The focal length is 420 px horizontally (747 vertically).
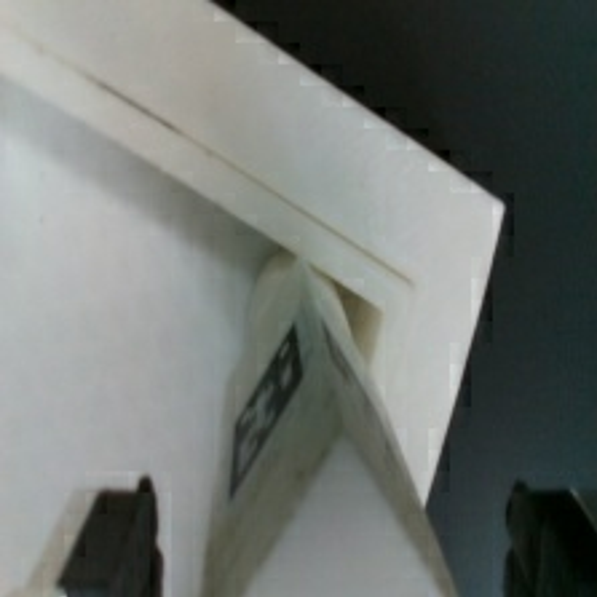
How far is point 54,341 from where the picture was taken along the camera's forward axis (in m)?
0.144

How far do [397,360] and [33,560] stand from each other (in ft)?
0.450

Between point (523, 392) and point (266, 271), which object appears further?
point (523, 392)

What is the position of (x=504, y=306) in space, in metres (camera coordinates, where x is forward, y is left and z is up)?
(0.155, -0.076, -0.002)

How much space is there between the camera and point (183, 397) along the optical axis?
150 millimetres

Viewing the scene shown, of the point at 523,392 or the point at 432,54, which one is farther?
the point at 523,392

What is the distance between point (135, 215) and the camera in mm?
140

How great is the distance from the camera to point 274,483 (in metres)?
0.065

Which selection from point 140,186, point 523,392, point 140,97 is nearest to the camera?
point 140,97

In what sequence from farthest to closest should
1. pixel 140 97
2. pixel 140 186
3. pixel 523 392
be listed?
pixel 523 392 > pixel 140 186 > pixel 140 97

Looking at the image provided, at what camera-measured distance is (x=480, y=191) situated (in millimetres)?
120

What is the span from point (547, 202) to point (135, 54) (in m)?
0.137

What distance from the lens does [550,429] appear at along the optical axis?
0.164 meters

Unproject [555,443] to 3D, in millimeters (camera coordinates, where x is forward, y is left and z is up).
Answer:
(165, -101, -32)

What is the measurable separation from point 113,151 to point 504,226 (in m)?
0.134

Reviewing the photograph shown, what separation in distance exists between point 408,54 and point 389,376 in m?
0.061

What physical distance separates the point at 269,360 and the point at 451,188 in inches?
2.34

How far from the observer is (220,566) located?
0.068 meters

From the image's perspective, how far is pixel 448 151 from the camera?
14.5cm

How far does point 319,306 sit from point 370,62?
63mm

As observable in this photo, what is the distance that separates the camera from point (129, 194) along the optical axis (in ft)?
0.454

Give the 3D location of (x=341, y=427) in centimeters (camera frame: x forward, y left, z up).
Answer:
(5.7, -0.6, -1.0)

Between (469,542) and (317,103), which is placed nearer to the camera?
(317,103)
